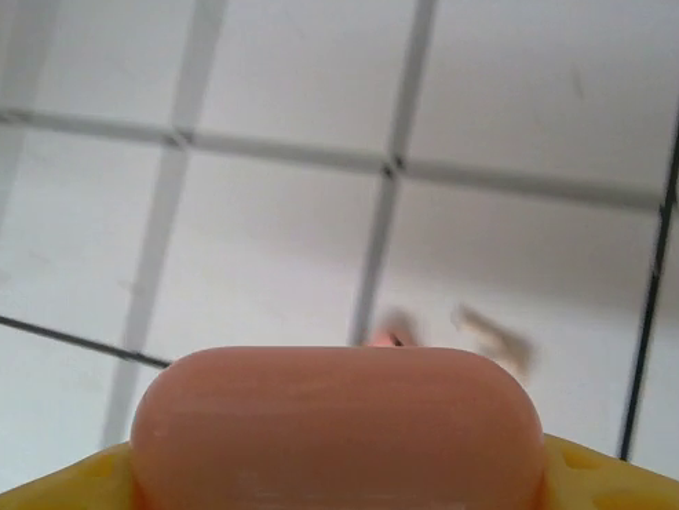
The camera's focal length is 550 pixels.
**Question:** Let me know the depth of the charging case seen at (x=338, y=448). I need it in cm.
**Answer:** 6.6 cm.

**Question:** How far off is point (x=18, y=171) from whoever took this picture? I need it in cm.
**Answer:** 26.8 cm.

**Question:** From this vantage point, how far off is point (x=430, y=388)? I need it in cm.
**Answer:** 6.9 cm.

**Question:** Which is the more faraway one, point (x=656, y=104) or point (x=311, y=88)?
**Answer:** Point (x=311, y=88).

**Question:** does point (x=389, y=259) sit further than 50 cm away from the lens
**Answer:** No.

